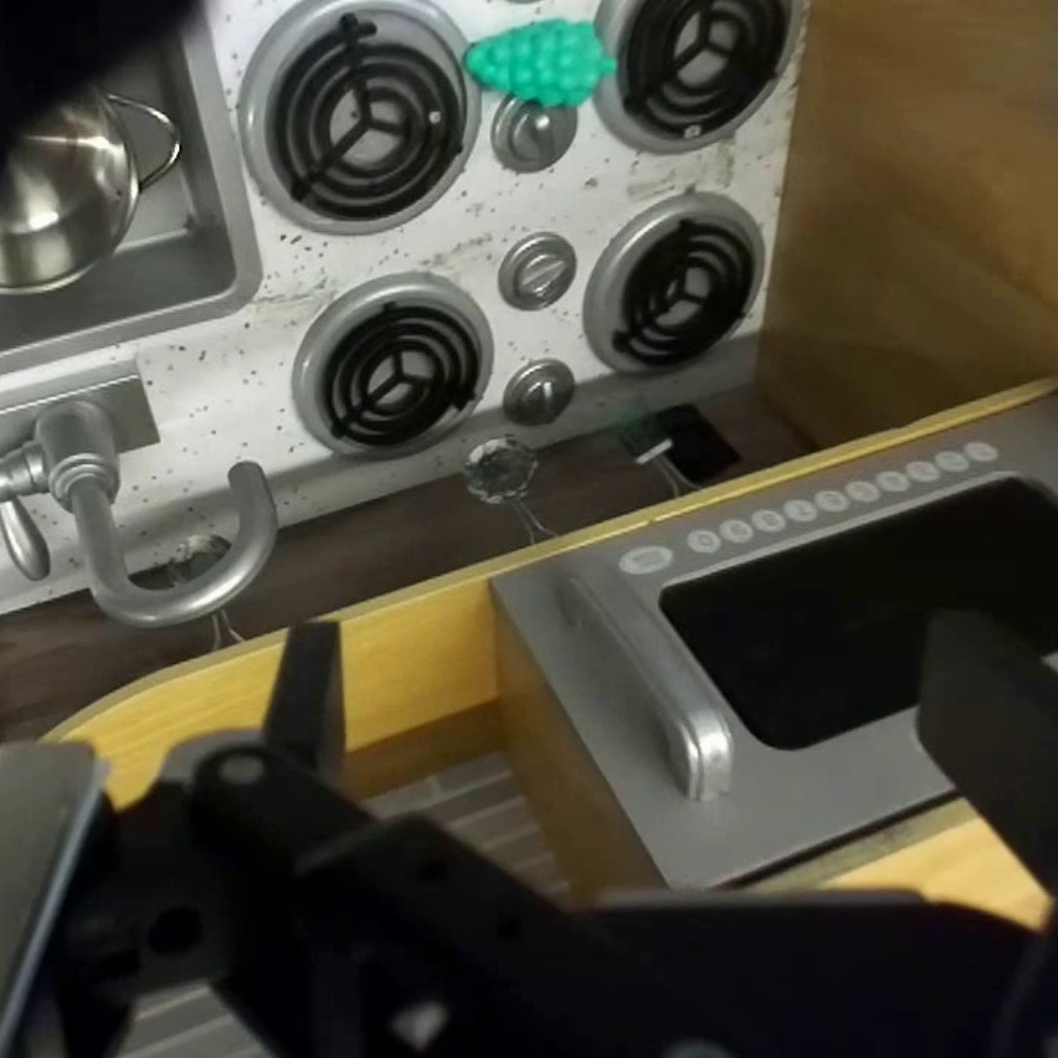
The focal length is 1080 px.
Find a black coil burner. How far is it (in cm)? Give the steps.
Pixel: (369, 105)
Edge pixels: (283, 80), (441, 176)
Size in pixels = √((441 − 283)² + (176 − 80)²) = 185 px
Real size ≈ 10.1 cm
Distance = focal length × real size / size in pixels = 1080 × 10.1 / 185 = 59.0 cm
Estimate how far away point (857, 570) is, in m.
0.459
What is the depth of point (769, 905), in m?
0.096
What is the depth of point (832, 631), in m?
0.438
